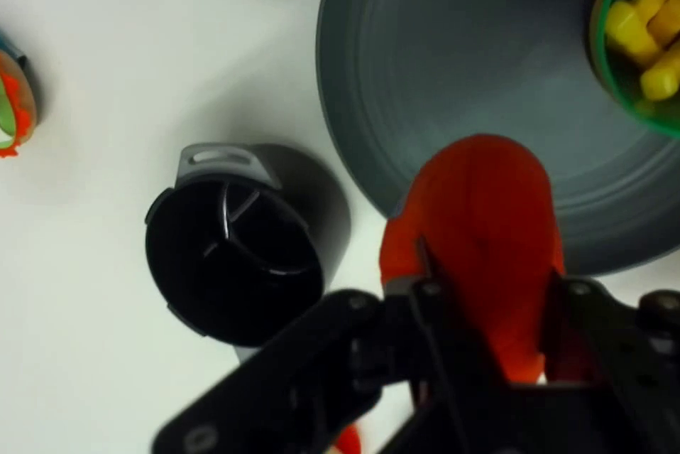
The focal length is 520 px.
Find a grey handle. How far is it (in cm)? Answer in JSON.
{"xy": [206, 158], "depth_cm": 29.3}
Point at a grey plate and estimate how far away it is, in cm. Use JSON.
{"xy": [451, 26], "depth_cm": 30.0}
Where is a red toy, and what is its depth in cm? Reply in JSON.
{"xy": [477, 211], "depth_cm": 14.6}
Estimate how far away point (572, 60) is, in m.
0.295
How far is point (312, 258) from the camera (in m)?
0.364
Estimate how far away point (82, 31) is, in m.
0.355
